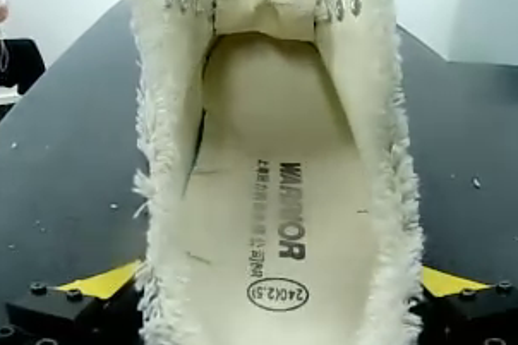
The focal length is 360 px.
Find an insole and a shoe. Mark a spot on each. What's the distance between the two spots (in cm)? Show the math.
Insole: pixel (278, 239), depth ≈ 11.3 cm
Shoe: pixel (278, 278), depth ≈ 10.2 cm
Offset in the image plane ≈ 0.9 cm
Depth offset = 11.3 − 10.2 = 1.1 cm
Total distance = √(offset in the image plane² + depth offset²) = √(0.9² + 1.1²) = 1.4 cm
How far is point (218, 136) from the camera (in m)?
0.146
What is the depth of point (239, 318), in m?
0.090
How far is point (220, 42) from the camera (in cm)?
17.4
